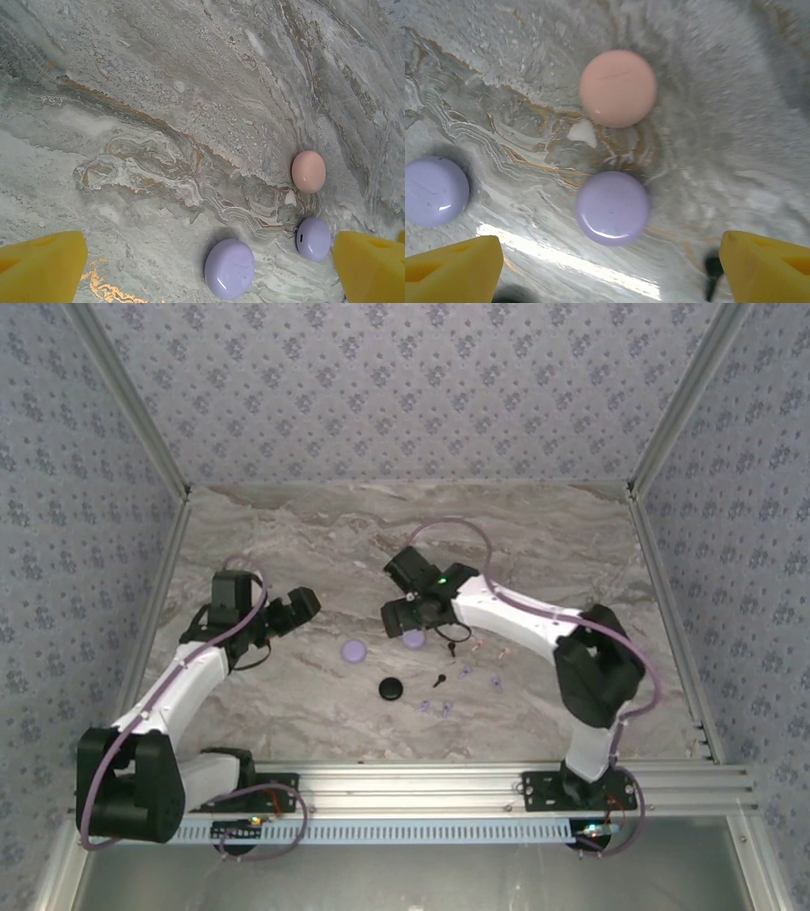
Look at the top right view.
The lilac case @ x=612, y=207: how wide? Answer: approximately 47 mm
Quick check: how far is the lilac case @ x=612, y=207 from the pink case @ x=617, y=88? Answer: approximately 74 mm
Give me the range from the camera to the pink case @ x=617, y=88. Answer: approximately 153 mm
